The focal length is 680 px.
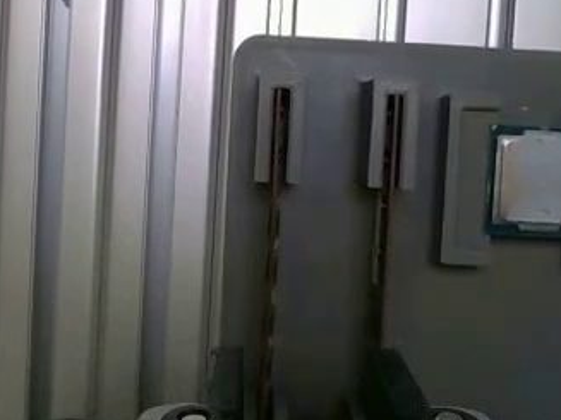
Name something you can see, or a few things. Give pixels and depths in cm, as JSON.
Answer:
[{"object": "ram", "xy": [273, 258], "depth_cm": 23.7}, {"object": "grey holder", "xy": [481, 326], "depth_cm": 24.5}, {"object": "processor chip", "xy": [544, 179], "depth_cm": 22.8}]

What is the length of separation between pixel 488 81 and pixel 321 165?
0.212 ft

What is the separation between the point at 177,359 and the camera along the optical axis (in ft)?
0.812

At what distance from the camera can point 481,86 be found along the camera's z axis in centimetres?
23.4

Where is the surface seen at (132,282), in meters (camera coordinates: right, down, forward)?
(-0.053, 0.026, 0.244)

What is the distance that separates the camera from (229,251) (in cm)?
23.9

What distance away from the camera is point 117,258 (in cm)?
24.3

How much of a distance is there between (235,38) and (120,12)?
42 millimetres

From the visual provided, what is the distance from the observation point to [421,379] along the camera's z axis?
0.246 m

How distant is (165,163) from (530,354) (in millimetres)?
146

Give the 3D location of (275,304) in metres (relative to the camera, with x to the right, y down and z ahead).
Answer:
(-0.002, 0.033, 0.241)

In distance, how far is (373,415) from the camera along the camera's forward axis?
14.6 cm

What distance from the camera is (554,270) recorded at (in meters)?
0.244

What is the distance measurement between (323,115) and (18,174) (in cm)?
11.0

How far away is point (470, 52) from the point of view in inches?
9.19
